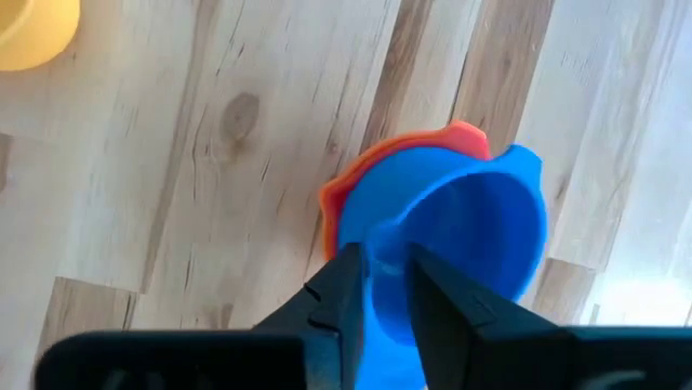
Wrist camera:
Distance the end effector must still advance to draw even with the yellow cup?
Around 60 millimetres to go.

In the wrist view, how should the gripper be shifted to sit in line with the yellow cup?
Jog 138 millimetres left and 72 millimetres up.

